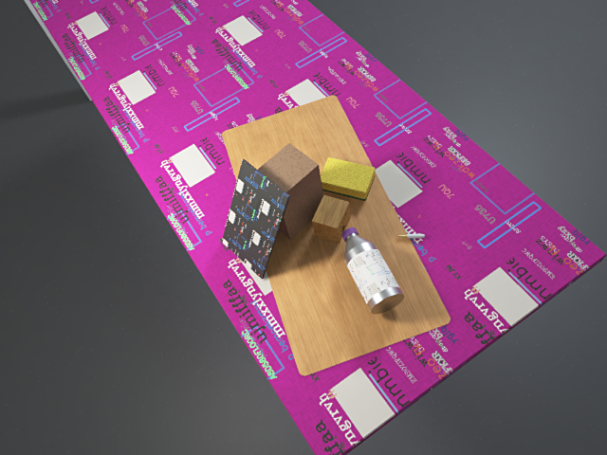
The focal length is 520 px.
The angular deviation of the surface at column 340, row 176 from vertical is 90°.
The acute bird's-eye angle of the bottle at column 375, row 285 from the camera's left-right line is 68°.
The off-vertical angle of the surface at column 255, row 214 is 32°.
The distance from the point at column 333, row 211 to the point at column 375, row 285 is 175 millimeters.
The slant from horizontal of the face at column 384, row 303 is 89°.
